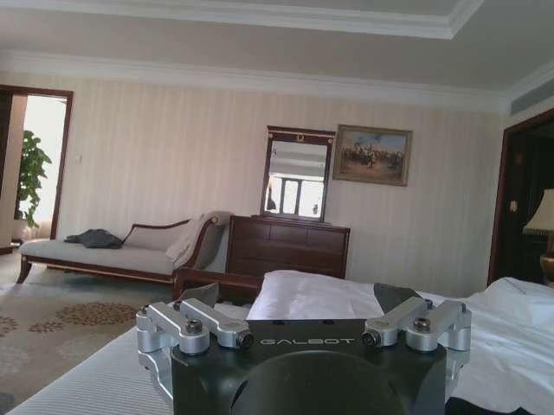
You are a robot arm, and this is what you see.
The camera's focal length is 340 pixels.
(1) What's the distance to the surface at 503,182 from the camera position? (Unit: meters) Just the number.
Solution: 3.465
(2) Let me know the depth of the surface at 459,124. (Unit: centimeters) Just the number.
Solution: 364.4
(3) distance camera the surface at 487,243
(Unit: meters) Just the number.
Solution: 3.605
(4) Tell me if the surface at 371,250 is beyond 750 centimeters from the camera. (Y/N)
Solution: N
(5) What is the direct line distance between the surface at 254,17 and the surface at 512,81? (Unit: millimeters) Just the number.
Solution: 2579
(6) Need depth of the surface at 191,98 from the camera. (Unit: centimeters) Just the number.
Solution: 381.8
